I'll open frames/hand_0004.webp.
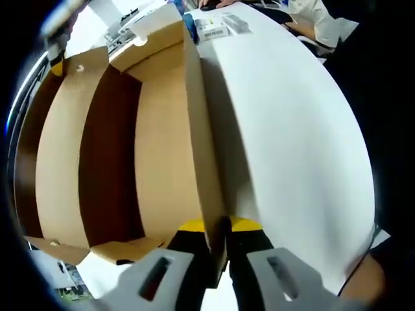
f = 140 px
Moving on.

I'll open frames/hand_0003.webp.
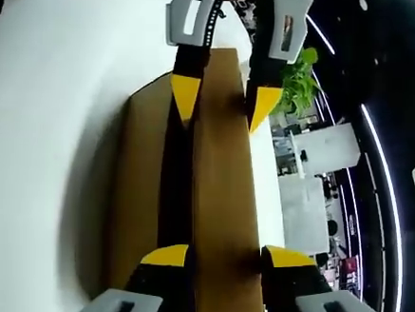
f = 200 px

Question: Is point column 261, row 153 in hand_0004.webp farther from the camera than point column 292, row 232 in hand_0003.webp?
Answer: No.

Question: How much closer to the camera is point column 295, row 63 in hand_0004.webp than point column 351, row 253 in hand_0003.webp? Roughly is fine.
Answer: 3784 millimeters.

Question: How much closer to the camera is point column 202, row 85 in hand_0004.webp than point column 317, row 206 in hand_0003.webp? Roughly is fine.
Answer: 855 millimeters.

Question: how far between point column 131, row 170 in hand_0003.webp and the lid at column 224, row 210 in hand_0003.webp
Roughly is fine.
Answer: Approximately 114 millimeters.

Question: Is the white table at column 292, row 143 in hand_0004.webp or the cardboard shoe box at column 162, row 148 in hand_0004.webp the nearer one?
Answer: The white table.

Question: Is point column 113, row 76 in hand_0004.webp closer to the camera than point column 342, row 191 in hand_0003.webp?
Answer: Yes.

